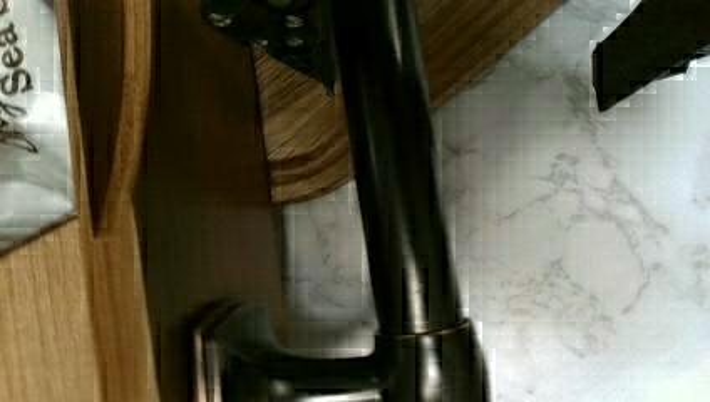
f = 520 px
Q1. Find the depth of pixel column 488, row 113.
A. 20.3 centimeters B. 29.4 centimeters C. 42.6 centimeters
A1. A

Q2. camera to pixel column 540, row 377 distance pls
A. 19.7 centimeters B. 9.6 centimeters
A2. A

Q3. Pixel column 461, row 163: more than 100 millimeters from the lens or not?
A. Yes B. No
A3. A

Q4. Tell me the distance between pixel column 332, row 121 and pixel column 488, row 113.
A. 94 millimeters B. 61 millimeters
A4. B

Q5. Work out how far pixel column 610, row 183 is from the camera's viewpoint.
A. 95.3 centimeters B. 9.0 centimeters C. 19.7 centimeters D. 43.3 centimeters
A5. C

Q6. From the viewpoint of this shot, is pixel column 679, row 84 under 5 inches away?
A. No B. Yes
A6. A

